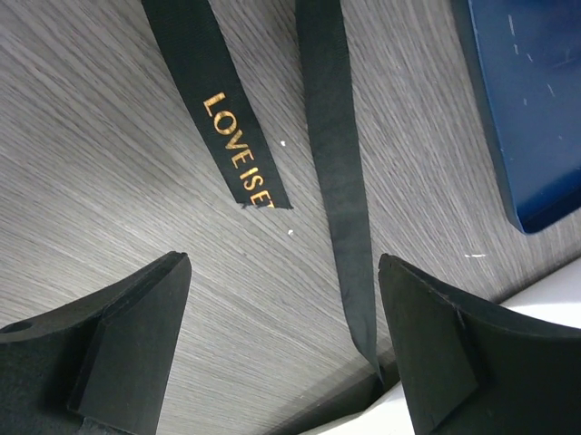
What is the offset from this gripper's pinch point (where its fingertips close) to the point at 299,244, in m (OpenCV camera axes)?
(0.008, -0.004, 0.062)

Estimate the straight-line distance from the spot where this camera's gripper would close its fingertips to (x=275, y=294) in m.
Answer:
0.089

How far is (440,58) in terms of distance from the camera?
16.4cm

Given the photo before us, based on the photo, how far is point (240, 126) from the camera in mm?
153

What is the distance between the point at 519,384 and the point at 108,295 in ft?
0.315

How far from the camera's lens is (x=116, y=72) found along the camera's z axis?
130 mm

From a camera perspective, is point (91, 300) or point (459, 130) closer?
point (91, 300)

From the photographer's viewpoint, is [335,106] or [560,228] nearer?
[335,106]

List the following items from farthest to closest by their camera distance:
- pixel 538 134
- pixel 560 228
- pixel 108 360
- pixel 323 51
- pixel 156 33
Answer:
pixel 560 228
pixel 538 134
pixel 323 51
pixel 156 33
pixel 108 360

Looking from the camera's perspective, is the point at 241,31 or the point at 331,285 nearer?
the point at 241,31

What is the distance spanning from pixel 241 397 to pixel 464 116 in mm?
271

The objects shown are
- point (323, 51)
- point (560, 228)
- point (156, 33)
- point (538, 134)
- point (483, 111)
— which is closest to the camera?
point (156, 33)

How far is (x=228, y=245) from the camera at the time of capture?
0.643 feet

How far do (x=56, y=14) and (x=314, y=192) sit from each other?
12.8cm

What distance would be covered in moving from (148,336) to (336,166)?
119mm

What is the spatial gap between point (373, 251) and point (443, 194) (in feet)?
0.185

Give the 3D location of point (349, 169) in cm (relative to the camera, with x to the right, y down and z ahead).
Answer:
(3.1, -2.6, 18.8)

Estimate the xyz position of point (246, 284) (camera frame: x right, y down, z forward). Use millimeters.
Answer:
(-28, 40, 219)

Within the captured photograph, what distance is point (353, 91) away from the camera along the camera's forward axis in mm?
162

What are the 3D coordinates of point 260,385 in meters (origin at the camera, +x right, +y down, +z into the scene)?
(-0.026, 0.140, 0.299)

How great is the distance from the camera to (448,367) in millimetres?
87

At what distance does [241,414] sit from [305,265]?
0.185m

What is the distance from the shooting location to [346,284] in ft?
0.810

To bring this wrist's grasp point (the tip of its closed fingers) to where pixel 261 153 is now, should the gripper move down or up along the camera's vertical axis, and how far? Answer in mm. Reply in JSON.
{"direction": "up", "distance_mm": 49}

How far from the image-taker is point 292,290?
0.235 m

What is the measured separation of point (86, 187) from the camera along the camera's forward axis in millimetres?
153

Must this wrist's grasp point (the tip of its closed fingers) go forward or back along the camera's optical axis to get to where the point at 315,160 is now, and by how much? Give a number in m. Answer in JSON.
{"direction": "forward", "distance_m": 0.029}
